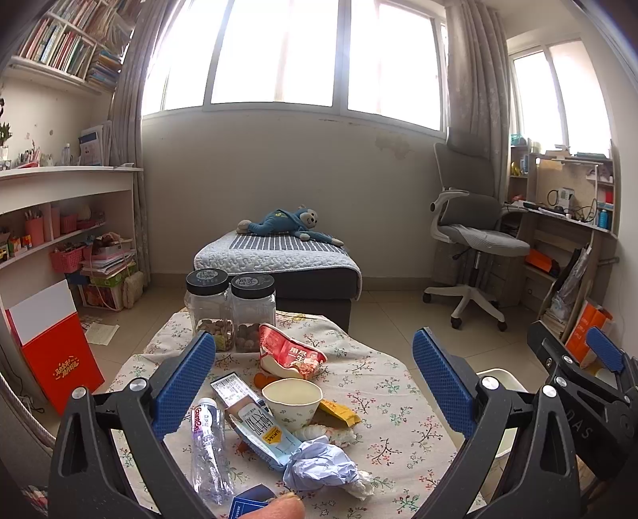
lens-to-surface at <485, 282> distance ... 143.1 centimeters
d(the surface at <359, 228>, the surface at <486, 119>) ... 123.2 centimeters
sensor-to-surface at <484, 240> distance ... 92.1 centimeters
